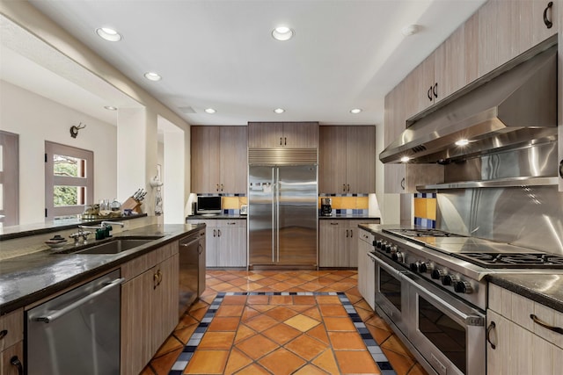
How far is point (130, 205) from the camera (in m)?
2.896
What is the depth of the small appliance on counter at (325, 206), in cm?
463.3
